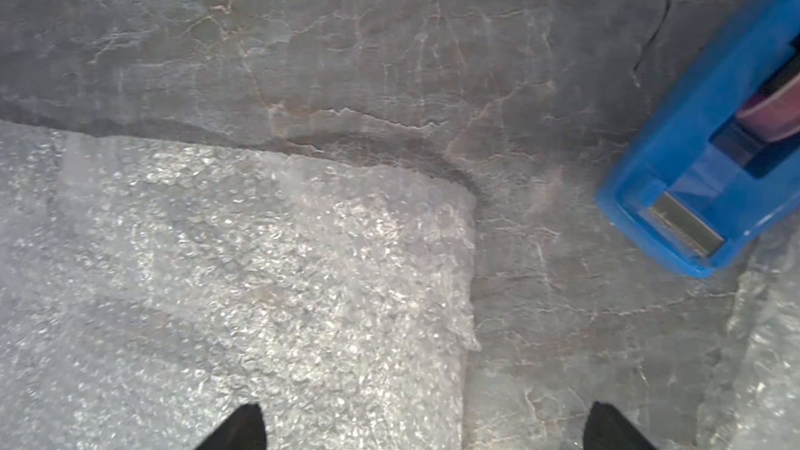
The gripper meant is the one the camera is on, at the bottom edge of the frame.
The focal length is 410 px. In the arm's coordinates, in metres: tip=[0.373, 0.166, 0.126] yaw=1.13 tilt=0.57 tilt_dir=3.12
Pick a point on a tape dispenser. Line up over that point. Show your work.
Tape dispenser: at (794, 103)
Spot straight below the gripper: (478, 321)
Error right in the picture ≈ 0.105 m
Error up in the picture ≈ 0.082 m
Picture right, in the arm's axes = (cos(yaw), sin(yaw)) = (cos(1.13), sin(1.13)) = (0.427, 0.904)
Picture up, in the arm's axes = (-sin(yaw), cos(yaw)) = (-0.904, 0.427)
Move = error right × picture right + error up × picture up = 0.105 × (0.427, 0.904) + 0.082 × (-0.904, 0.427) = (-0.029, 0.130) m
Goal = tip + move = (0.373, 0.166) + (-0.029, 0.130) = (0.344, 0.296) m
Length of the move = √((-0.029)² + 0.130²) = 0.133 m
Lined up before the move (within 0.02 m)? 0.133 ≥ 0.02, so no
